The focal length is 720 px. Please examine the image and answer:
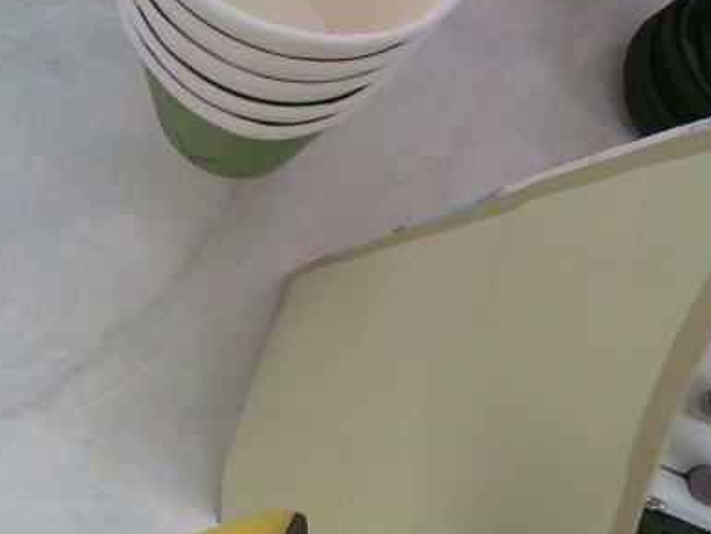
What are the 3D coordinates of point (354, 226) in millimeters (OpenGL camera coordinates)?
(0, 19, -337)

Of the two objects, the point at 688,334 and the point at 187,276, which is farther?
the point at 187,276

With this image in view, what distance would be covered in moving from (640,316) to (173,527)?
0.878ft

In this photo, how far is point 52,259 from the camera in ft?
0.983

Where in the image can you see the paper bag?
(523, 331)

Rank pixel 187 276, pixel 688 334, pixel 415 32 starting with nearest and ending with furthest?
1. pixel 688 334
2. pixel 415 32
3. pixel 187 276

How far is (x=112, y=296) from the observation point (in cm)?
30.4

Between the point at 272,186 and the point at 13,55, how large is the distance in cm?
11.8

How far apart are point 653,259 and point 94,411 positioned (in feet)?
0.876

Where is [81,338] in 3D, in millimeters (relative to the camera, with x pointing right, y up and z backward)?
(-111, -29, -298)

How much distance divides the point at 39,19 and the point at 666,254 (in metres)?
0.309

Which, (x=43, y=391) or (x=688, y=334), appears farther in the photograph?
(x=43, y=391)

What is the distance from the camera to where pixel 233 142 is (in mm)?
250

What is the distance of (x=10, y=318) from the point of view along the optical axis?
0.292 meters

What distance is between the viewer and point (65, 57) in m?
0.313

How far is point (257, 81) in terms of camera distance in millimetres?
187

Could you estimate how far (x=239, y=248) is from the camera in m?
0.320

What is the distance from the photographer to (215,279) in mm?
316
